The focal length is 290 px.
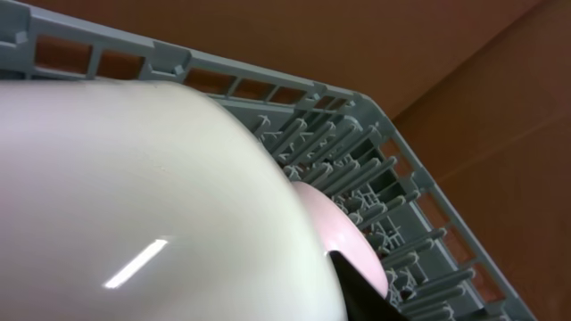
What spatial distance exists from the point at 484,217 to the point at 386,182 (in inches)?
11.75

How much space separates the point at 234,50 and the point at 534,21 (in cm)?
57.1

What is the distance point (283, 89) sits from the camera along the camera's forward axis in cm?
32.4

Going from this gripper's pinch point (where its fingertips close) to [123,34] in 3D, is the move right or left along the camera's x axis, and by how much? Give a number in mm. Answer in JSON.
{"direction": "left", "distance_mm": 106}

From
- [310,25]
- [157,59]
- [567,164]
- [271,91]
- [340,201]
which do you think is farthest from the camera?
[567,164]

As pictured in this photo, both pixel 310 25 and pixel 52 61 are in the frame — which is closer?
pixel 52 61

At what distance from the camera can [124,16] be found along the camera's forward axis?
250mm

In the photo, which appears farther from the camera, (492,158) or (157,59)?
(492,158)

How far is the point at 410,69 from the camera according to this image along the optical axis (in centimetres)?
53.1

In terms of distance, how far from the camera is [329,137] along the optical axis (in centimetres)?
43.6

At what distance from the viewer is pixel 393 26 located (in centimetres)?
40.8

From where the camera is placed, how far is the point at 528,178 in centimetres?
53.3

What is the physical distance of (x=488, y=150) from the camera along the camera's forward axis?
575 millimetres

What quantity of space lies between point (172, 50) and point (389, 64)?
0.386 meters

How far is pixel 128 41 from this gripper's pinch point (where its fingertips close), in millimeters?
182

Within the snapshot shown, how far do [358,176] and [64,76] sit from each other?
1.121ft

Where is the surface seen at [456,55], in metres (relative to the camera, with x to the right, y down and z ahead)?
(0.336, -0.200, 0.555)

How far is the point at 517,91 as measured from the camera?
1.790 feet

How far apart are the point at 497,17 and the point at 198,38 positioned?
519mm

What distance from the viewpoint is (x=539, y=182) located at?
20.55 inches

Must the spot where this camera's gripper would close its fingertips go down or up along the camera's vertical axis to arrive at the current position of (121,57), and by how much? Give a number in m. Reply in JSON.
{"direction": "up", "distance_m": 0.105}

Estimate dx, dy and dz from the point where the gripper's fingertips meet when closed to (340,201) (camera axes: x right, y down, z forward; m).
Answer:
(0.075, 0.020, 0.284)

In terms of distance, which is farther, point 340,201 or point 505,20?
point 505,20

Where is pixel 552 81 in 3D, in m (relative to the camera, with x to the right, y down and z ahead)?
(0.483, -0.139, 0.513)

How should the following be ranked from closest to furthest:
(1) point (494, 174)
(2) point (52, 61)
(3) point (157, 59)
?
(2) point (52, 61) < (3) point (157, 59) < (1) point (494, 174)

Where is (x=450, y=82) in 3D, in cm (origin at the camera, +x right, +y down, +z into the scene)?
(36.2, -16.6, 62.1)

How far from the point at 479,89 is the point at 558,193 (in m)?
0.233
